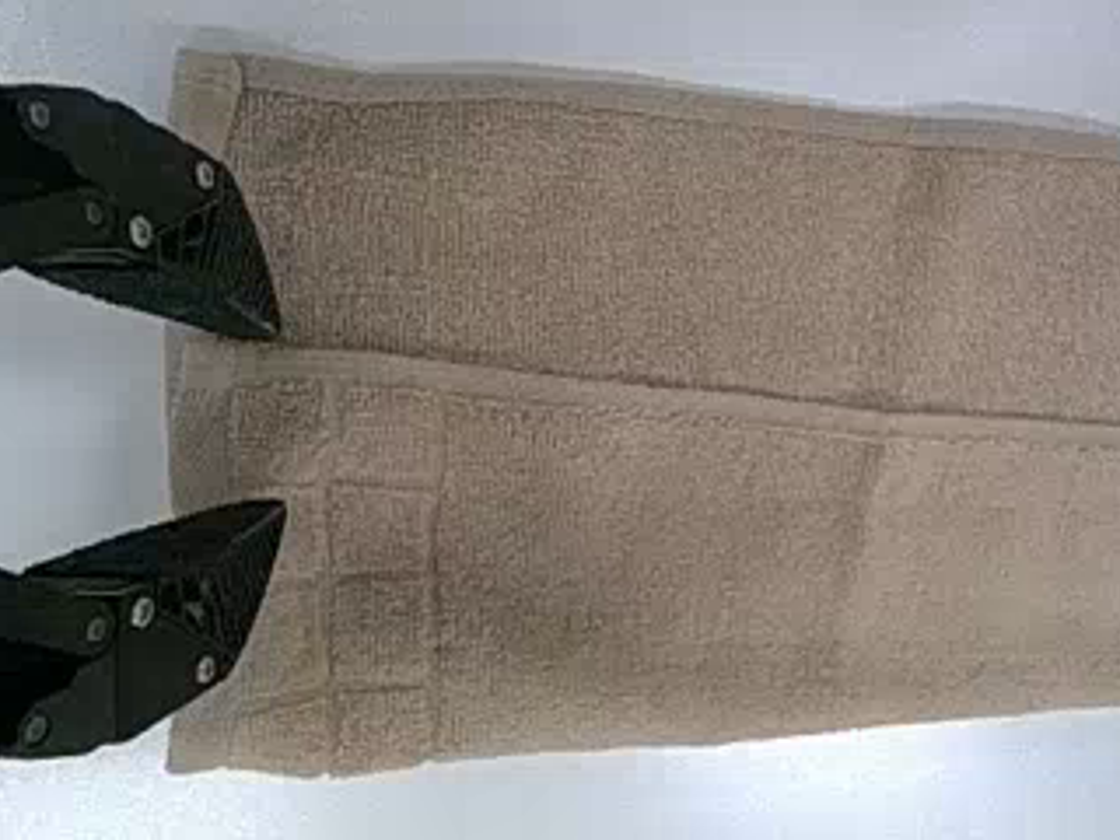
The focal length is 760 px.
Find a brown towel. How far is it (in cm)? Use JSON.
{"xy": [859, 481], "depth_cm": 25.8}
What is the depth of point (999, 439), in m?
0.269
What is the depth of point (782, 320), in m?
0.243
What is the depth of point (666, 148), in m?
0.225
